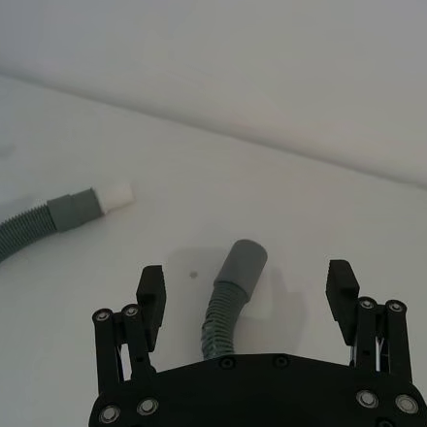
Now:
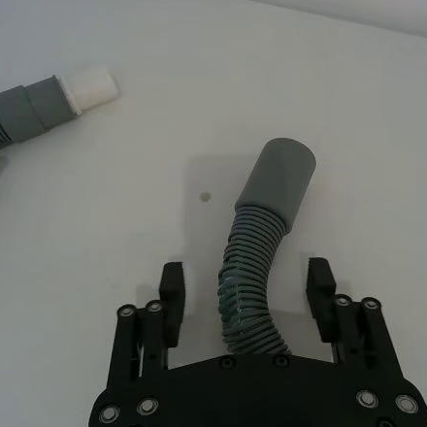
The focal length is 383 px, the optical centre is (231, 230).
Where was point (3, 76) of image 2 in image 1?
[51, 183]
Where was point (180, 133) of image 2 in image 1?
[176, 230]
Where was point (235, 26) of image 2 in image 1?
[216, 158]
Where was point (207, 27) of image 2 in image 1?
[197, 158]
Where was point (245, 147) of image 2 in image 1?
[220, 242]
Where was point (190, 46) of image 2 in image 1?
[185, 170]
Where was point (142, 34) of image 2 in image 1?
[152, 160]
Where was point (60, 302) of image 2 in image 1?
[91, 343]
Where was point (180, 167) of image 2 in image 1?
[176, 254]
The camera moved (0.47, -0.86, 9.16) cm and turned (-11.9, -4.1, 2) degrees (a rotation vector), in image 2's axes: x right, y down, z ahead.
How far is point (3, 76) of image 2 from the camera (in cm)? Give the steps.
In image 1: (51, 183)
Lens distortion: small
With the camera's turn undone = (51, 183) rotated by (11.9, 4.1, -2) degrees = (73, 108)
Parallax in x = 73 − 3 = 70 px
Pixels from centre = 73 − 231 = -158 px
Depth = (focal length × move right − pixels from centre × move ahead) / parallax = (383 × 0.47 − (-158) × 9.16) / 70 = (180.01 − (-1447.28)) / 70 = 1627.29 / 70 = 23.2 cm
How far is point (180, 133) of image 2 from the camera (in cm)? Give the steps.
In image 1: (176, 230)
Lens distortion: small
With the camera's turn undone = (176, 230) rotated by (11.9, 4.1, -2) degrees = (202, 151)
Parallax in x = 202 − 180 = 22 px
Pixels from centre = 202 − 231 = -29 px
Depth = (focal length × move right − pixels from centre × move ahead) / parallax = (383 × 0.47 − (-29) × 9.16) / 22 = (180.01 − (-265.64)) / 22 = 445.65 / 22 = 20.3 cm
